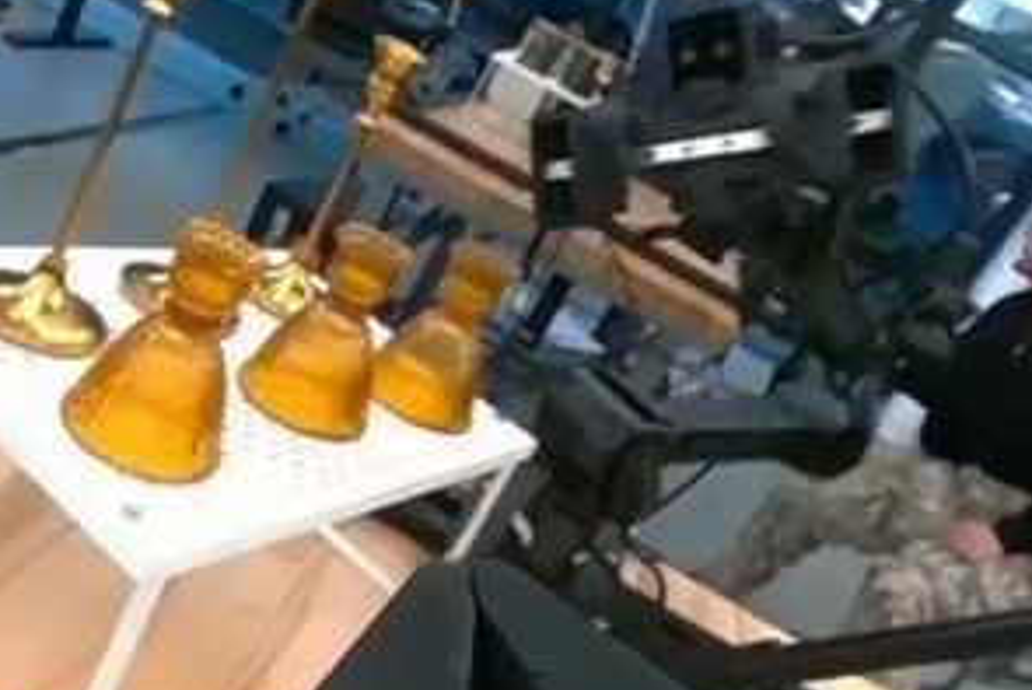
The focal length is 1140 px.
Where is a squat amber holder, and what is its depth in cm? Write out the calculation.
Position in the image: (309, 373)
Edge pixels: (290, 424), (384, 236)
Apparent span = sqrt((384 - 290)^2 + (424 - 236)^2) = 210 px
Real span ≈ 10.4 cm
Distance = focal length * real span / apparent span = 1140 * 10.4 / 210 = 56.5 cm
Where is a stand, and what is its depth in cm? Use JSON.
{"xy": [295, 485], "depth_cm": 50.8}
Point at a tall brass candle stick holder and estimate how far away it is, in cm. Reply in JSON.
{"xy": [22, 306], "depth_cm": 51.5}
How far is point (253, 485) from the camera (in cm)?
49.2
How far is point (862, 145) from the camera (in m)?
0.625
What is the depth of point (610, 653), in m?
0.084
